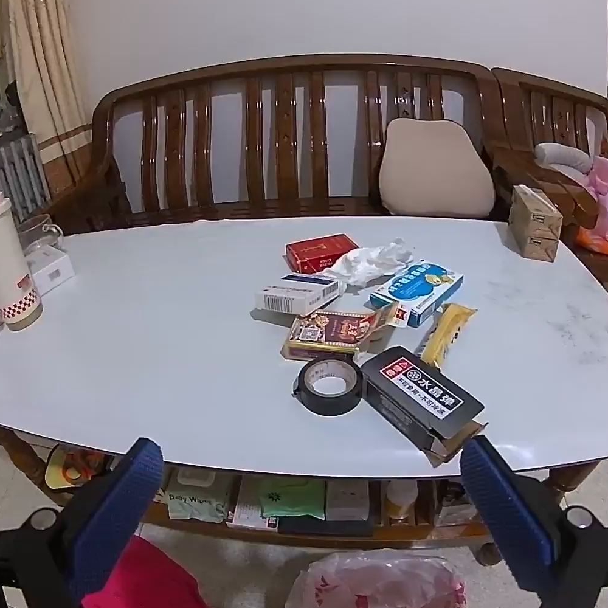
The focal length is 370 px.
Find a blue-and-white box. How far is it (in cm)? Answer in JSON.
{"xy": [416, 290], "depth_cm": 39.1}
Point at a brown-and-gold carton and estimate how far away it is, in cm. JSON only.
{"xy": [330, 334], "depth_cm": 34.5}
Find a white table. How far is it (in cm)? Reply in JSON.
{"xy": [132, 340], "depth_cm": 38.9}
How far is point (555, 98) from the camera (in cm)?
108.9
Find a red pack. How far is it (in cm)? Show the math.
Location: (321, 252)
Edges: (287, 261), (356, 247)
Apparent size = √((356 − 287)² + (261 − 247)²) = 70 px
Actual size ≈ 9.2 cm
Distance = focal length × actual size / apparent size = 370 × 9.2 / 70 = 48.6 cm
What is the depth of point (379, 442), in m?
0.273
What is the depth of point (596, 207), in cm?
75.2
